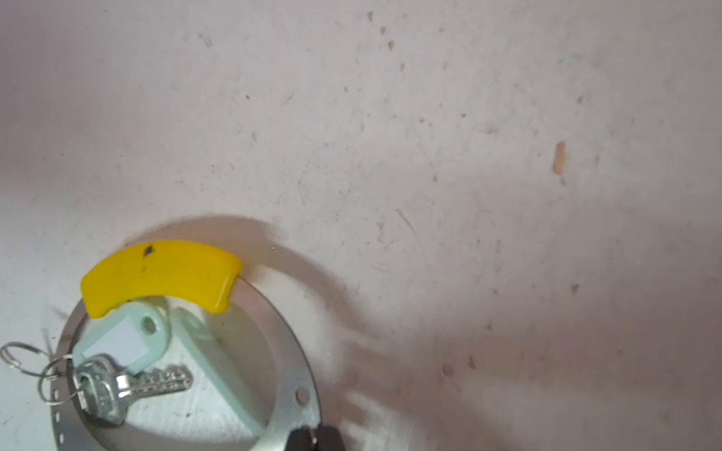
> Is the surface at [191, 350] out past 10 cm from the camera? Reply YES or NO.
YES
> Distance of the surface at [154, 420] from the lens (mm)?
around 146 mm
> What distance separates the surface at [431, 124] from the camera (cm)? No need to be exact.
around 12 cm
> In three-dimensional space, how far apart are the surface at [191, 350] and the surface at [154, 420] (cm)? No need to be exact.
around 3 cm
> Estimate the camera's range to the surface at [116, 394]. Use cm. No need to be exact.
around 15 cm
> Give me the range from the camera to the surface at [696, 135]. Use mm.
around 98 mm
